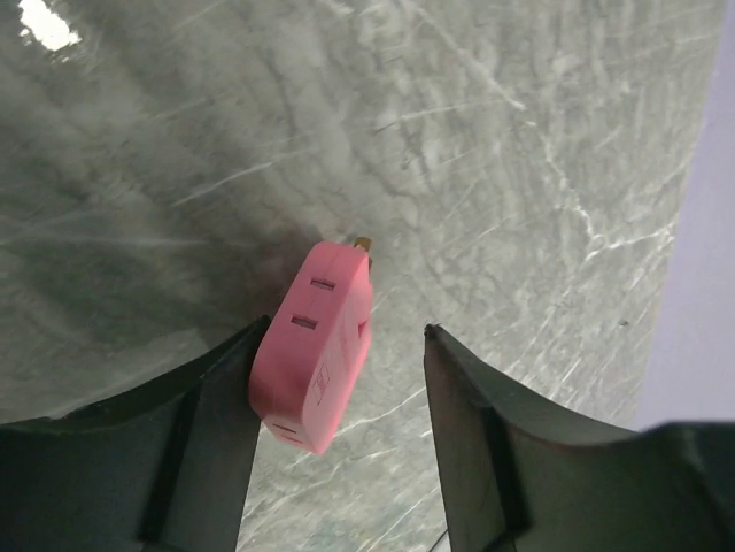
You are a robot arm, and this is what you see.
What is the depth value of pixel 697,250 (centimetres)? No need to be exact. 46cm
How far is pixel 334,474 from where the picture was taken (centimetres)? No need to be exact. 24cm
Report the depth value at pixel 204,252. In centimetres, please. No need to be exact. 14cm
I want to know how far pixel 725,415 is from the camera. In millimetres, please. 621mm
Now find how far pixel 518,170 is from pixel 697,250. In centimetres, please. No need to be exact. 36cm
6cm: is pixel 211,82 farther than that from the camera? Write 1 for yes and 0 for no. 1
